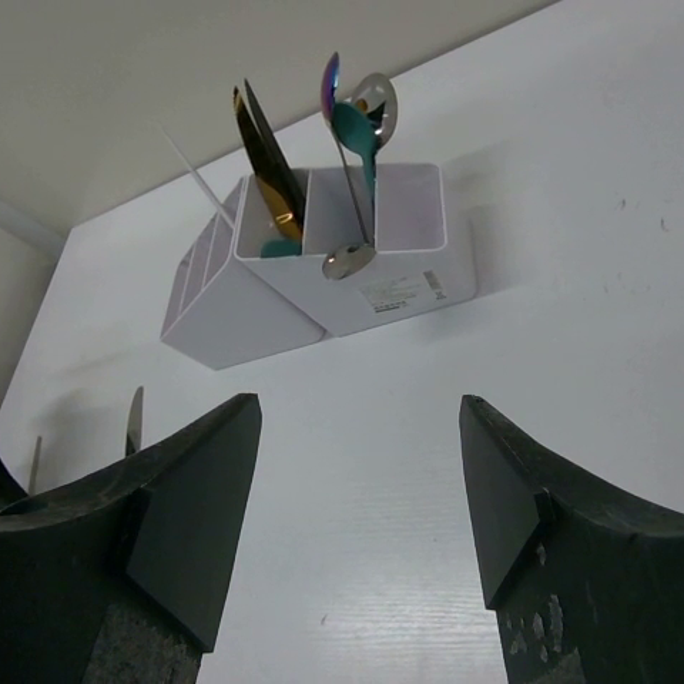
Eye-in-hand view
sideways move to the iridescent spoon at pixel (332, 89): 3 centimeters left
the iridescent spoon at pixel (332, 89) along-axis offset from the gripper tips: 34 centimeters
